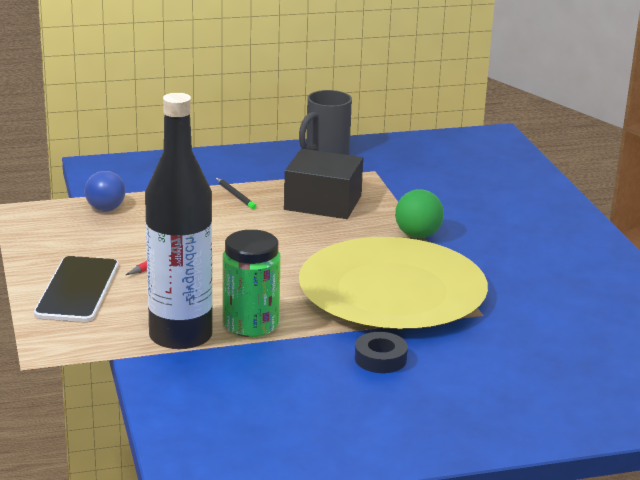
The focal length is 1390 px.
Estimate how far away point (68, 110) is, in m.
2.237
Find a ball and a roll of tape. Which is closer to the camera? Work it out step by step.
Ball: pixel (419, 213), depth ≈ 186.4 cm
Roll of tape: pixel (379, 360), depth ≈ 159.0 cm
Comparison: 159.0 < 186.4
Closer: roll of tape
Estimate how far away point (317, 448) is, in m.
1.464
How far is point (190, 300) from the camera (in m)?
1.603
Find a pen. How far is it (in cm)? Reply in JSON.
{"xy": [237, 194], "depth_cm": 199.4}
